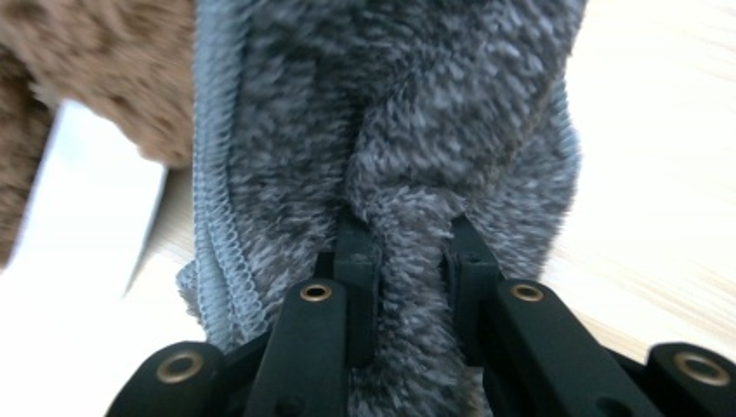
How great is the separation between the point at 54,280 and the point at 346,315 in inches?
5.41

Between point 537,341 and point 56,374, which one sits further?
point 56,374

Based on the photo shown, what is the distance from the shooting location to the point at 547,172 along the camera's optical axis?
119 millimetres

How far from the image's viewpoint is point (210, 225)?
8.8 cm

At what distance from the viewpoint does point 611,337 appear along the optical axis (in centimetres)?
14.9

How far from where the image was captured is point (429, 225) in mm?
86

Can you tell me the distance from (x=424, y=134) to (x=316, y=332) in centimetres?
4.7

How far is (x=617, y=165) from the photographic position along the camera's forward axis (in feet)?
0.56

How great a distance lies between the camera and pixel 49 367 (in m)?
0.13

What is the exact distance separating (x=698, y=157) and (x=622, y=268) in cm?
6.9

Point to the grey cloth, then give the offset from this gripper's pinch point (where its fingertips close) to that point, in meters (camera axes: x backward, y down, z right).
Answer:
(391, 131), offset (0.028, -0.024, -0.003)

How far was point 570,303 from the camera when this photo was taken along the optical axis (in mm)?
152

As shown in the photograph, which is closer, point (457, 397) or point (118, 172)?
point (457, 397)

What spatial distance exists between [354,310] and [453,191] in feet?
0.12

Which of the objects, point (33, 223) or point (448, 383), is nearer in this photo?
point (448, 383)

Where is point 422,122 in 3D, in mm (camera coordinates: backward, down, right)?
(-82, -19, 12)

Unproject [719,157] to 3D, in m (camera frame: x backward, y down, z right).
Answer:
(-0.173, -0.024, 0.163)

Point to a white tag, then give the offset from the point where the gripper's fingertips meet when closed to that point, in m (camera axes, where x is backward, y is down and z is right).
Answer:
(89, 198), offset (-0.036, -0.010, -0.119)

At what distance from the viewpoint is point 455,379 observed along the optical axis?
3.07 inches
